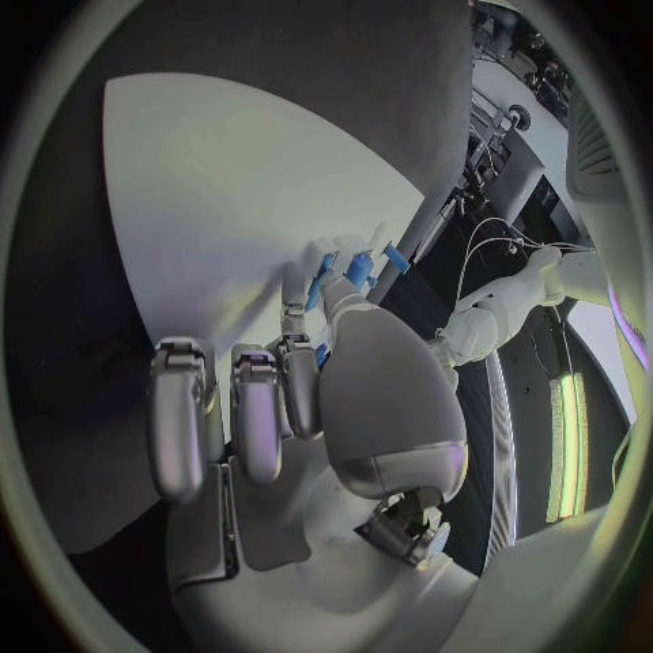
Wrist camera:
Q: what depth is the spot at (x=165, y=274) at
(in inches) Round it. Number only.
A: 2
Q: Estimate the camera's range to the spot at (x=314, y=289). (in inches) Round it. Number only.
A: 6
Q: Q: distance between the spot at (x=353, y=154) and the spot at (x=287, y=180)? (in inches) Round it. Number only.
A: 2
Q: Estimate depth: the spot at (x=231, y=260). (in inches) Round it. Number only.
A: 3
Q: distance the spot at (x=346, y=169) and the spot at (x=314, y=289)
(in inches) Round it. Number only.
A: 3
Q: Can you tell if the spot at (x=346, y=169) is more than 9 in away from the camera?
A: Nope.
